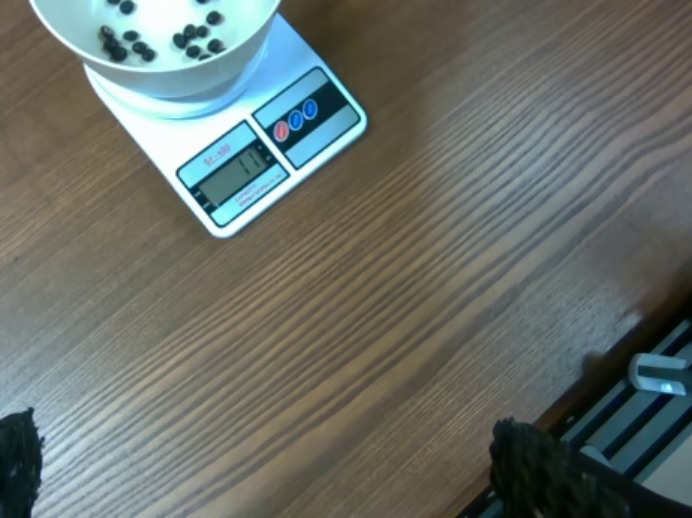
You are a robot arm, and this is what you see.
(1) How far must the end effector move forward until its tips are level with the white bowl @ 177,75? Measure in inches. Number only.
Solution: 9.5
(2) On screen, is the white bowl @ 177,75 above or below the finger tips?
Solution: above
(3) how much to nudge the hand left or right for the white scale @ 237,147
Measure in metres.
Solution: 0.030 to the left
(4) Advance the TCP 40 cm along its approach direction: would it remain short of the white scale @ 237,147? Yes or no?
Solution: no
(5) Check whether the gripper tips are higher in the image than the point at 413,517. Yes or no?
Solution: yes
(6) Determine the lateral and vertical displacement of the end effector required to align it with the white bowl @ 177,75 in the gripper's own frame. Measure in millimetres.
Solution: 60 to the left / 50 up
